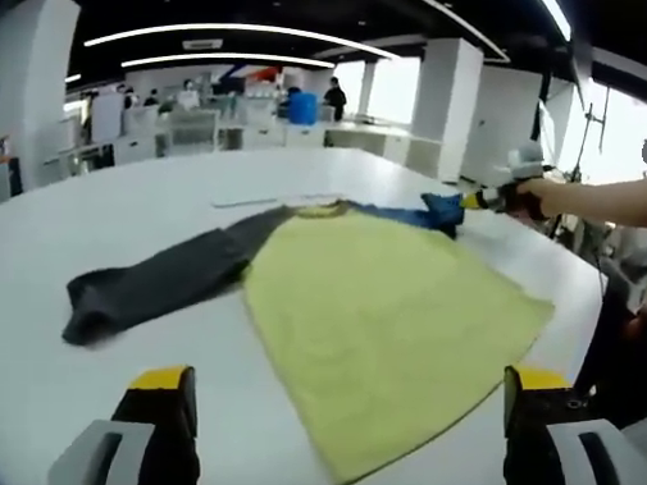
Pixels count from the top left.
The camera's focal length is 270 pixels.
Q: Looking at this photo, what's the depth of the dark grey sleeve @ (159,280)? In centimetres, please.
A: Roughly 28.7 centimetres
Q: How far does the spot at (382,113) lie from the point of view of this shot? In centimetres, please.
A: Roughly 538.4 centimetres
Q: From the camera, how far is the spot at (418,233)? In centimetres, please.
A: Roughly 45.9 centimetres
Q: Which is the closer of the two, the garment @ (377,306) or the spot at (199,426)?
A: The spot at (199,426)
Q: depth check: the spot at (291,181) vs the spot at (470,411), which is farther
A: The spot at (291,181)
